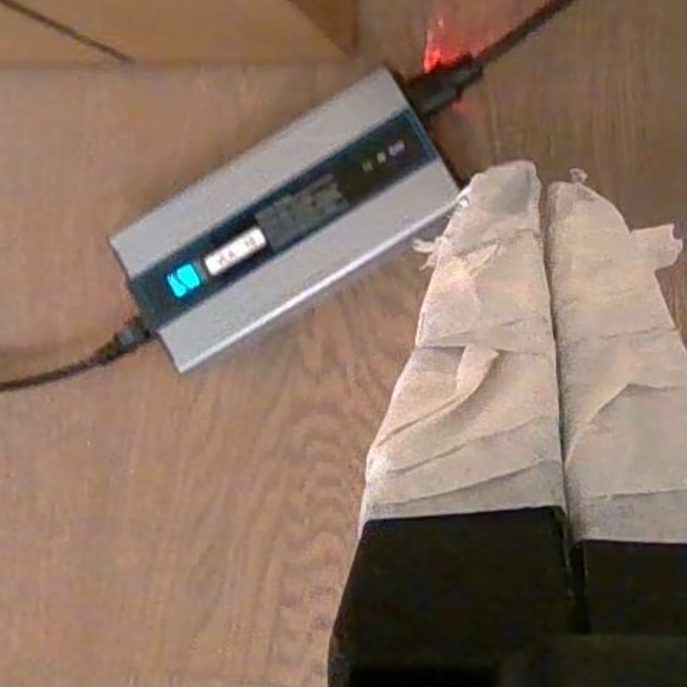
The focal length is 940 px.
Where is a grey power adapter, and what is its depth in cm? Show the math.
Pixel: (283, 243)
Opposite edges: (138, 312), (429, 133)
Span in pixels = √((429 - 138)² + (312 - 133)²) = 342 px
Physical span ≈ 22.3 cm
Depth = focal length · physical span / span in pixels = 940 · 22.3 / 342 = 61.3 cm
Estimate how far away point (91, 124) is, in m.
0.68
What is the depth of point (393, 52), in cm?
64.7
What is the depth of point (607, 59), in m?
0.62
